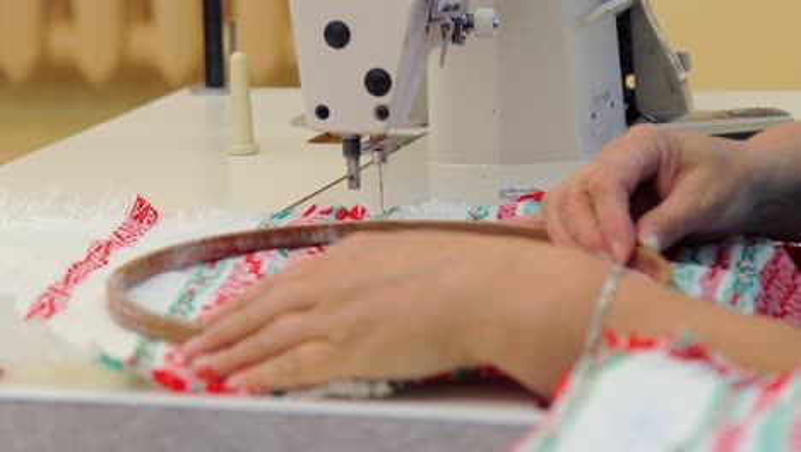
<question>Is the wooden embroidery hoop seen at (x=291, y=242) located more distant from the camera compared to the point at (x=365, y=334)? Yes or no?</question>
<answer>yes</answer>
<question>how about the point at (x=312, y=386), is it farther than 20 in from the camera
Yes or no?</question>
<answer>yes</answer>
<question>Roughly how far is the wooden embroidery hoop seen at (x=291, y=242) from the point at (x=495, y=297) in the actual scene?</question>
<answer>approximately 9.4 in</answer>
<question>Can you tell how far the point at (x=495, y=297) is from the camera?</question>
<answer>approximately 31.3 in</answer>
